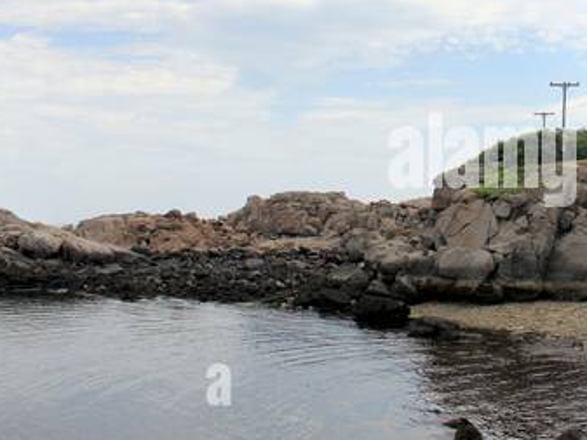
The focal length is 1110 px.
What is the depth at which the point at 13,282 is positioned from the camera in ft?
192

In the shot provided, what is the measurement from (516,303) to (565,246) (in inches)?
120

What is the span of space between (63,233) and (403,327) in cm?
3579

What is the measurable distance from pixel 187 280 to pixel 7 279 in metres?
9.13

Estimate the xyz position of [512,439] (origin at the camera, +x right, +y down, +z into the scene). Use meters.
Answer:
(4.47, 4.47, 22.10)

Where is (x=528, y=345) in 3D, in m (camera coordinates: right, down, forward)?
(7.46, 3.98, 34.41)

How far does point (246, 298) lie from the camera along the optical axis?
51599mm

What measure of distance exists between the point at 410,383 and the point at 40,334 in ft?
54.9

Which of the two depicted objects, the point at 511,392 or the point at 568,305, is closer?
the point at 511,392

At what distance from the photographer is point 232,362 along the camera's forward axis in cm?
3352

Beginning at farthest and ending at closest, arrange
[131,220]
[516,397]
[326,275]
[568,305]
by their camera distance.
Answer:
[131,220], [326,275], [568,305], [516,397]

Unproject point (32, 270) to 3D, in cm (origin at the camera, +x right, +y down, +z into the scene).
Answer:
(-1347, 270, 6179)

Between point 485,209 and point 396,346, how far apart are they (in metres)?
11.3

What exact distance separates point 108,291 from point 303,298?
1220 centimetres

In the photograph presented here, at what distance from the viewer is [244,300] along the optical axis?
5132cm

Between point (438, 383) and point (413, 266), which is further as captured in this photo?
point (413, 266)

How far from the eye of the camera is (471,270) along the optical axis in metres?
42.9

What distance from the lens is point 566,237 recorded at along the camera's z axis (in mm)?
42382

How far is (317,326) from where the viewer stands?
4159 cm

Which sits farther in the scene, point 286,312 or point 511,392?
point 286,312

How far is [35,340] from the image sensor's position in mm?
39426

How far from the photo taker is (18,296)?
5523 cm

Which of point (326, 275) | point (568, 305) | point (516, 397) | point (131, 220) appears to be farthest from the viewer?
point (131, 220)
